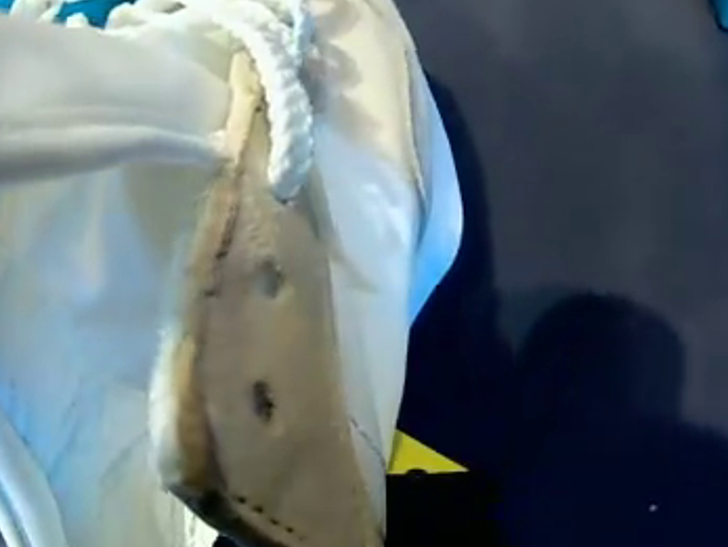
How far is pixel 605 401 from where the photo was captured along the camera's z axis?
0.511 ft

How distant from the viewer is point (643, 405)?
0.490 feet

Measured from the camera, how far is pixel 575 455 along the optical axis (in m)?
0.155

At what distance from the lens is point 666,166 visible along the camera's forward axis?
0.161 metres

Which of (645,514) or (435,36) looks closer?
(645,514)

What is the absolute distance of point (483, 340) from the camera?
0.587 feet

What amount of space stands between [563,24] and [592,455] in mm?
210

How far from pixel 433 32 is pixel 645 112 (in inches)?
4.73

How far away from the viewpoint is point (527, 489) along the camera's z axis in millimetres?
160

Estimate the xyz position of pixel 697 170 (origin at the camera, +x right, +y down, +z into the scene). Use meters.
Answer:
(0.151, -0.046, 0.155)

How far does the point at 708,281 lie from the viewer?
14.6 centimetres

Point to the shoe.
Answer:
(147, 294)

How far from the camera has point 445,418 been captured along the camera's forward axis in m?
0.178

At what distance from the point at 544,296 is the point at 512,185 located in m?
0.051

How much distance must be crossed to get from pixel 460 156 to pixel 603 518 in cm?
17.5

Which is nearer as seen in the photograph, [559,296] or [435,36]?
[559,296]

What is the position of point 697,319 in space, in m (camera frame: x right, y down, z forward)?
(0.139, 0.020, 0.146)
